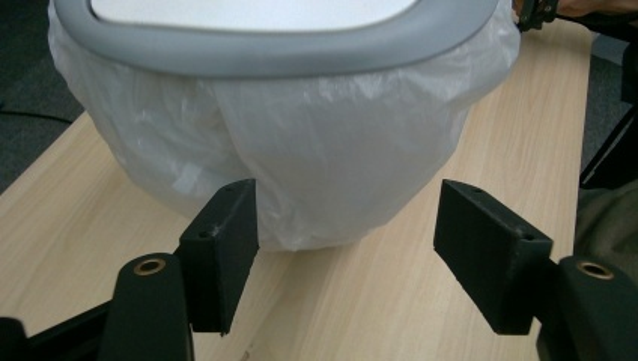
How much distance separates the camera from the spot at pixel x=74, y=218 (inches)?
14.0
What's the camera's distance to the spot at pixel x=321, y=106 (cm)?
13.2
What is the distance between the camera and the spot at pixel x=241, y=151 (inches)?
5.7
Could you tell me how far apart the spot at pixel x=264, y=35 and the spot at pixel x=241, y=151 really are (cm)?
4.9
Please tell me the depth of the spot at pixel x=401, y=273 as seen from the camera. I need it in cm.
32.8
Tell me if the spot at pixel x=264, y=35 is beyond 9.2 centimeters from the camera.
Yes
